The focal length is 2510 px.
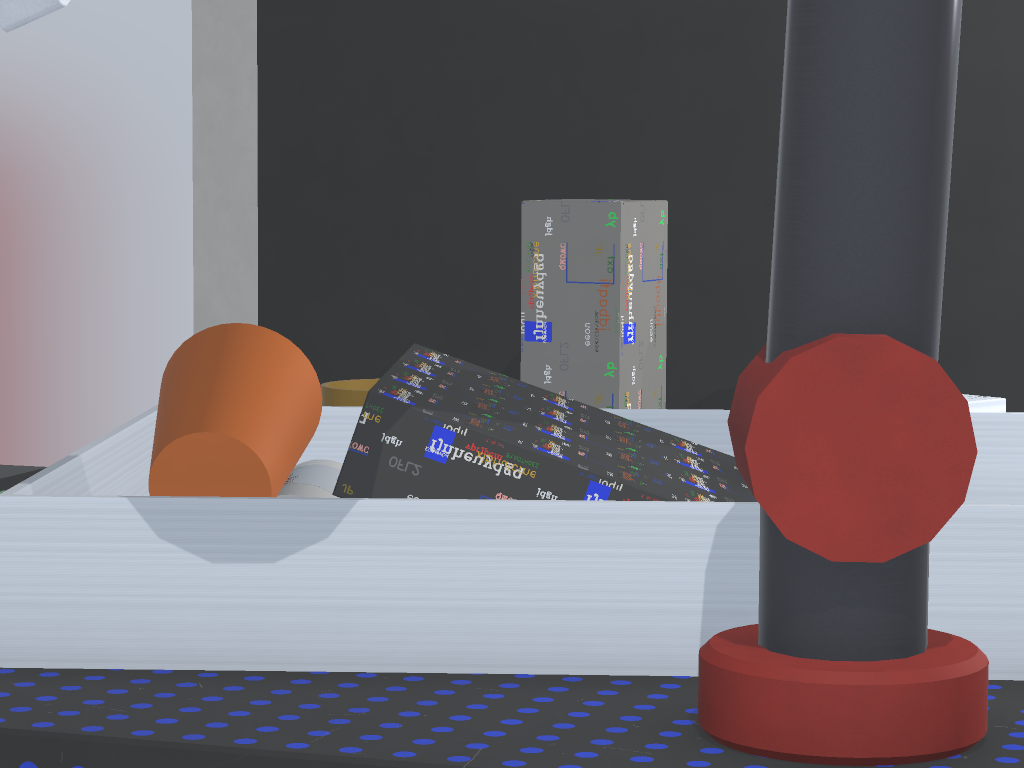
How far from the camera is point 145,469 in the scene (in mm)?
1412

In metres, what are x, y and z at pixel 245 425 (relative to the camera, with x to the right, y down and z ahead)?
(-0.120, 0.019, 1.127)

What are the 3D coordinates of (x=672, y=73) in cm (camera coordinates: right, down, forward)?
(11.3, -21.9, 177.1)

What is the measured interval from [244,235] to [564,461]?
5.444 m

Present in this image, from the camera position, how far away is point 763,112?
1.754 m

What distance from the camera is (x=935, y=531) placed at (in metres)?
0.919

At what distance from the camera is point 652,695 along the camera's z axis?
1.040 m

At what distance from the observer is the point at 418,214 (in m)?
1.838

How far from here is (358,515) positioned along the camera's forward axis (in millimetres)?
1077

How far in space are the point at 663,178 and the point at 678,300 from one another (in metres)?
0.087

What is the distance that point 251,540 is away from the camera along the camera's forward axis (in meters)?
1.080

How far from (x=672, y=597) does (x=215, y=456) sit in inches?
8.40

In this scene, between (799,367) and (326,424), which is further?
(326,424)

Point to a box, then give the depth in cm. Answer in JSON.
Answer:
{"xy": [595, 300], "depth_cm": 158.1}

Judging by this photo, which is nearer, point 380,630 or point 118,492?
point 380,630

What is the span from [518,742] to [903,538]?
0.166 metres

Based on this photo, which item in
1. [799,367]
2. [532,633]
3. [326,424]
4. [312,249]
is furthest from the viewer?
[312,249]

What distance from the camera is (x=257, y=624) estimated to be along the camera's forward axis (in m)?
1.083
